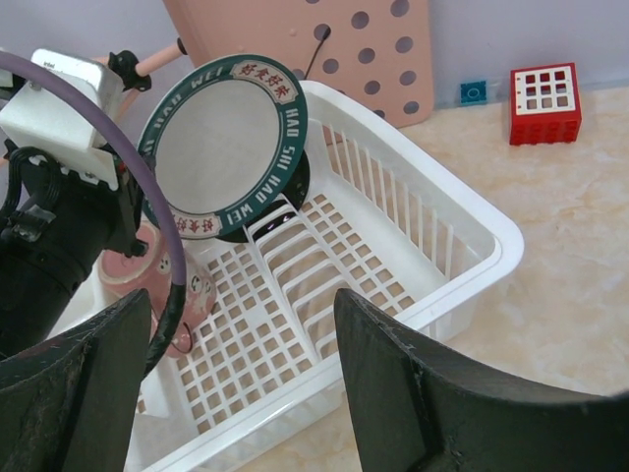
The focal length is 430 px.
Which side of the fingers is the pink cup at column 127, row 274 on, and how far over (meters)? Answer in JSON. Use signs: + is right.
=> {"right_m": -0.122}
For the dish rack at column 393, row 235, what's the left/right correction for the gripper (meters)? Answer in JSON. Use signs: + is right.
=> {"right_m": 0.155}
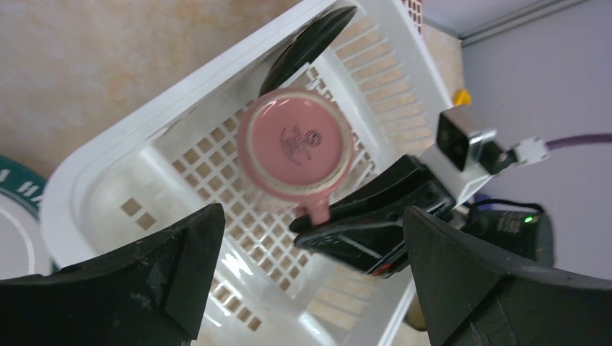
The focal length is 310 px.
Which side of the fingers is the dish rack at column 156, row 169 on, and how far over (meters)? Answer in JSON. Positive means right.
=> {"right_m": -0.116}
For the pink cup at column 294, row 131, what's the left/right correction for the gripper (meters)? Answer in JSON. Use signs: + is right.
=> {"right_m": -0.012}
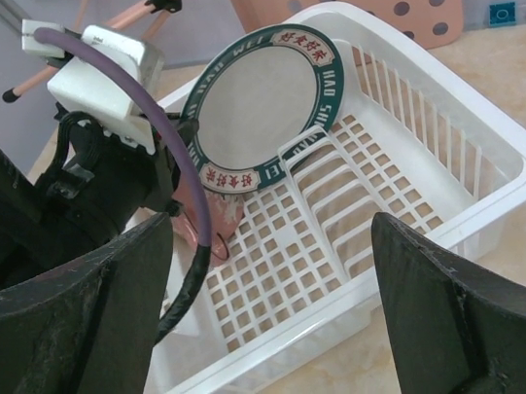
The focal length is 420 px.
Which side of the fingers is the dish rack at column 424, row 156 on, and how far over (meters)? Answer in JSON. Count right as positive.
=> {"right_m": 0.157}
